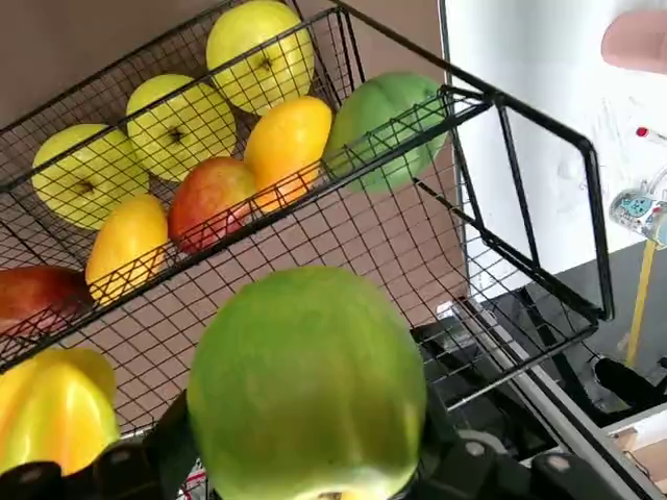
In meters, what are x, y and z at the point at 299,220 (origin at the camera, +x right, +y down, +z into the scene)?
(-0.051, -0.046, 0.589)

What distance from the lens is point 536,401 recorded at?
0.536m

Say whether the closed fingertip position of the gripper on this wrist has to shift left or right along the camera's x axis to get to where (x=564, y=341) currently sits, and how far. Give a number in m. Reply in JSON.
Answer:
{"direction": "right", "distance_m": 0.107}

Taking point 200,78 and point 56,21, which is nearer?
point 200,78

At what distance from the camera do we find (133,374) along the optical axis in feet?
2.124

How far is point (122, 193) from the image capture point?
430 mm

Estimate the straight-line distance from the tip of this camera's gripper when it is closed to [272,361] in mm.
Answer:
54

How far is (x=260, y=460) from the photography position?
0.339 ft

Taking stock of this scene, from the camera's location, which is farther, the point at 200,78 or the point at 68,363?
the point at 200,78

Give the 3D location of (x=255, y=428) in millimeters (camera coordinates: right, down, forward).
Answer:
(-21, 46, 104)

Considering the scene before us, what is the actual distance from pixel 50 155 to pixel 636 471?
706mm

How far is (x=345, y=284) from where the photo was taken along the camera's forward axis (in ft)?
0.423

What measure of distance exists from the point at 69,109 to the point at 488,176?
58.0 centimetres

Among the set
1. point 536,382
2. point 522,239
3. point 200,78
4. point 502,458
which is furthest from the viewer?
point 522,239

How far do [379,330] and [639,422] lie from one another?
4.823 feet

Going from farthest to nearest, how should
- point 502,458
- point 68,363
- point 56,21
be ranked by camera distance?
point 56,21 → point 68,363 → point 502,458

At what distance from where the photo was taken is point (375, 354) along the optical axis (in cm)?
11.4

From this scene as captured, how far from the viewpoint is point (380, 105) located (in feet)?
0.898

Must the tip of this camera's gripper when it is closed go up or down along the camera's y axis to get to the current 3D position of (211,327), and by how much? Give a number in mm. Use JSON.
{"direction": "up", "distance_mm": 31}

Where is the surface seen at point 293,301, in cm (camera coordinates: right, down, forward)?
(-1.2, 1.5, 12.0)

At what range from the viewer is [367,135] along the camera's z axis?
0.191m

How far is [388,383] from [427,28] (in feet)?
1.726

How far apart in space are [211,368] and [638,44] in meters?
0.699

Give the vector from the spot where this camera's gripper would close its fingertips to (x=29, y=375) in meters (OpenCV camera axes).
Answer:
(-0.123, -0.001, 0.016)

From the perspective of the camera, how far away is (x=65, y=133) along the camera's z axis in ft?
1.357

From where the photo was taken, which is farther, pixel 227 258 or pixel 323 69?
pixel 227 258

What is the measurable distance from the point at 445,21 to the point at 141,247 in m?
0.466
